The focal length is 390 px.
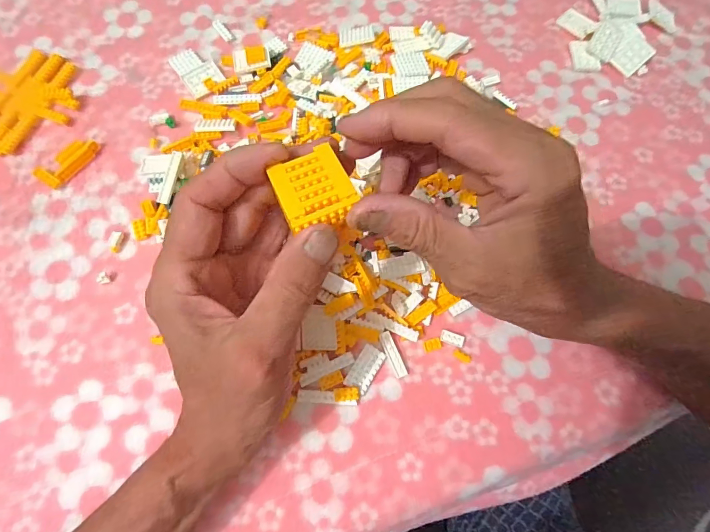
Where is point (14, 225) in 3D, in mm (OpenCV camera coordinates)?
(-257, -31, 293)

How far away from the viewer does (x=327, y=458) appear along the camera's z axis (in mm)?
247

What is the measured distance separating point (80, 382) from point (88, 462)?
51 millimetres

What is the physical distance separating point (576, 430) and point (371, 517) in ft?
0.484

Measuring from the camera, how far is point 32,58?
1.129 ft

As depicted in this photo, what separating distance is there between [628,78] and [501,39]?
0.122 m

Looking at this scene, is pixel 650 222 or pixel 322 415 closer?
pixel 322 415

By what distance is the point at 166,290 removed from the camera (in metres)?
0.167

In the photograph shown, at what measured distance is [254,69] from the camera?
33.8cm

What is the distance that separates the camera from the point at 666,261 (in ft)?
1.002

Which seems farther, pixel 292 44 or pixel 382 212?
pixel 292 44

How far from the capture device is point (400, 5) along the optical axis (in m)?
0.384

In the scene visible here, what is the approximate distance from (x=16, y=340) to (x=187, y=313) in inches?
7.43

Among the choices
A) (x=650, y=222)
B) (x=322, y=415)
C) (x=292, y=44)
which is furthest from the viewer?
(x=292, y=44)

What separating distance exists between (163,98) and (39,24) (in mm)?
153

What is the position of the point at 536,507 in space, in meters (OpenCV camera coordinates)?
(0.183, 0.244, 0.391)

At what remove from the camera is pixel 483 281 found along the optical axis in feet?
0.573

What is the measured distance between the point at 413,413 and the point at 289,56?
0.314 m

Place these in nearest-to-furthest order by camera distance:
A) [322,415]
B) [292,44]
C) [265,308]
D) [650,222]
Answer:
[265,308] < [322,415] < [650,222] < [292,44]

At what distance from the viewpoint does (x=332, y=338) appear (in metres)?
0.271

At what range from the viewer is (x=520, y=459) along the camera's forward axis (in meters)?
0.252

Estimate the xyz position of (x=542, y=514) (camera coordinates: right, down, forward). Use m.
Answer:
(0.188, 0.251, 0.390)

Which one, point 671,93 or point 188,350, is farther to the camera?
point 671,93
